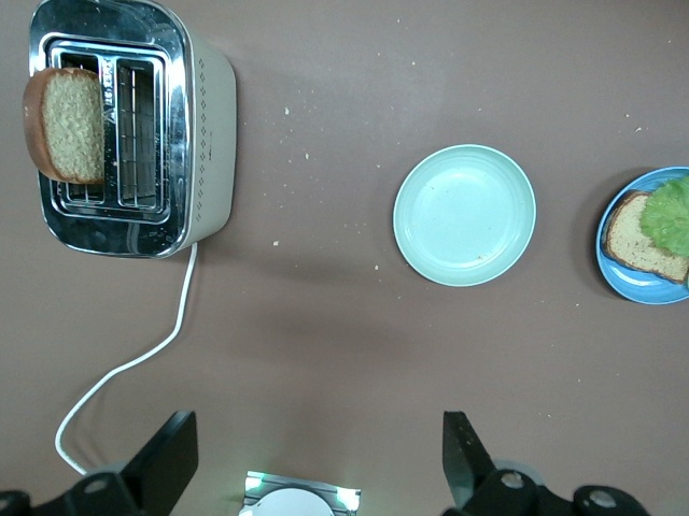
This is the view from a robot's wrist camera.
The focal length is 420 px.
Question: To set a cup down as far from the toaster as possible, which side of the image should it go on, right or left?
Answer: right

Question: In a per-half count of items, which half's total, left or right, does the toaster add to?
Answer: left

